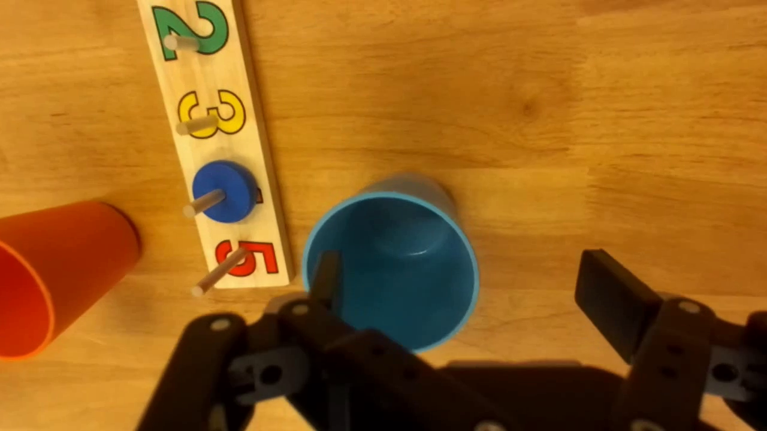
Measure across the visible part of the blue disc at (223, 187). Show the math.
Physical size ≈ 3.8 cm
Edges: (208, 163), (244, 218)
Size in pixels = √((244 − 208)² + (218 − 163)²) = 66 px
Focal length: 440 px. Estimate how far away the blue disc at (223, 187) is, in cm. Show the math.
Depth = focal length × physical size ÷ size in pixels = 440 × 3.8 ÷ 66 = 25.3 cm
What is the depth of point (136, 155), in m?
0.284
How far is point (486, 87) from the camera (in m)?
0.238
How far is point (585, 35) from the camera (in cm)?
22.3
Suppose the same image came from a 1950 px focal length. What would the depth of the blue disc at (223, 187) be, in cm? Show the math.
Depth = focal length × physical size ÷ size in pixels = 1950 × 3.8 ÷ 66 = 112.3 cm
